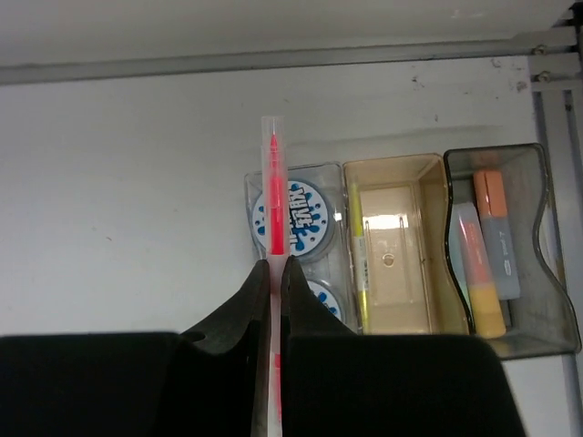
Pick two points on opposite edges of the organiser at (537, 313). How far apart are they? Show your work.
Physical span: about 15.8 cm
Edges: (491, 148), (531, 356)
Span in the image = sqrt((531 - 491)^2 + (356 - 148)^2) = 212 px
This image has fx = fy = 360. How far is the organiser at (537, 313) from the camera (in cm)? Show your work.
Depth = focal length * physical span / span in the image = 360 * 15.8 / 212 = 26.8 cm
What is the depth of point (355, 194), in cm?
31.3
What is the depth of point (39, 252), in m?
0.37
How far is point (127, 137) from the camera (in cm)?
37.7
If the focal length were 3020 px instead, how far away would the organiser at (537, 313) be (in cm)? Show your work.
Depth = focal length * physical span / span in the image = 3020 * 15.8 / 212 = 225.1 cm
